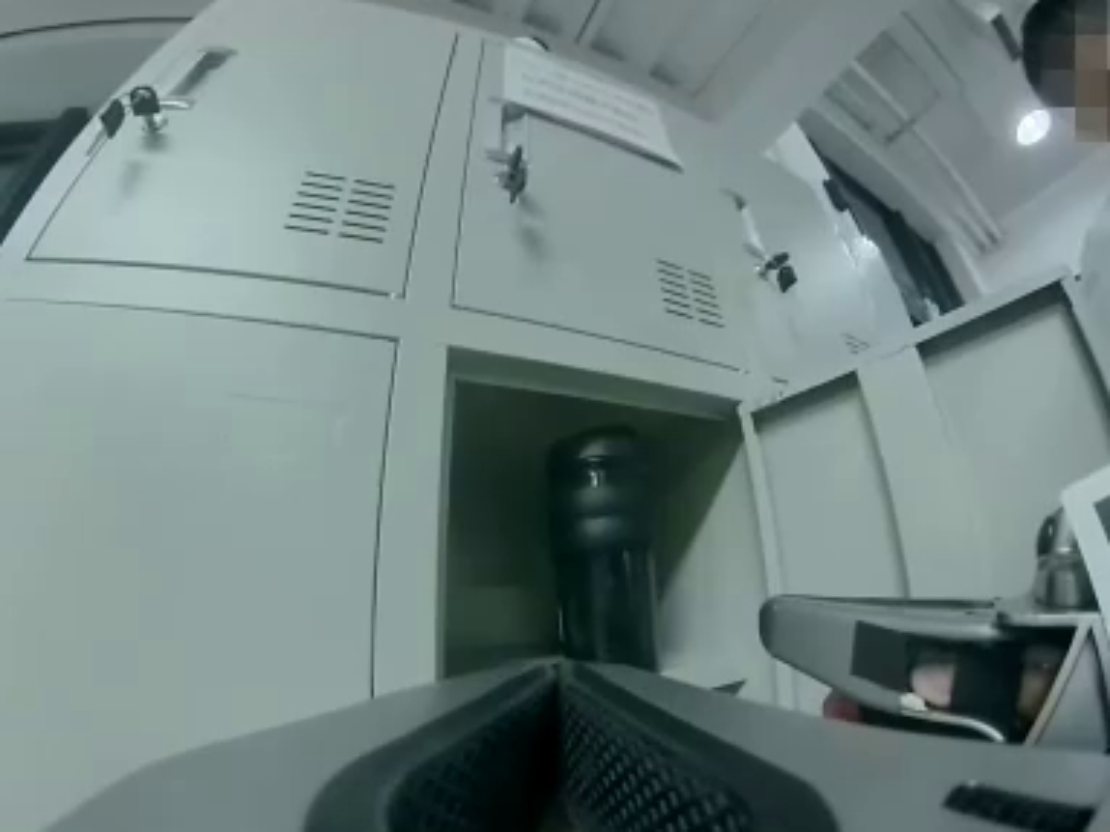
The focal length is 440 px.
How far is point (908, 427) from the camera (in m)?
0.244
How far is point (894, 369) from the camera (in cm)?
25.3
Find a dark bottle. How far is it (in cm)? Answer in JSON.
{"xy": [607, 555], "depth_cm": 31.8}
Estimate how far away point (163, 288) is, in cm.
20.1
